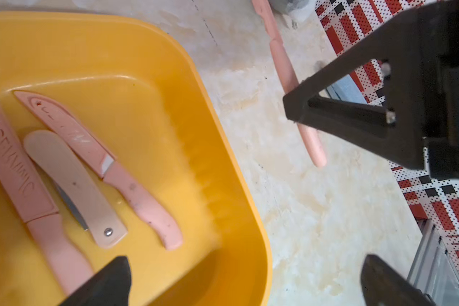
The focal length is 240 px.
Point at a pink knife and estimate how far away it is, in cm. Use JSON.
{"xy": [49, 111], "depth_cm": 19.4}
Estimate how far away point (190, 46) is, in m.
0.31
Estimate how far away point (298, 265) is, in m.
0.29
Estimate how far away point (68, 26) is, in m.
0.17
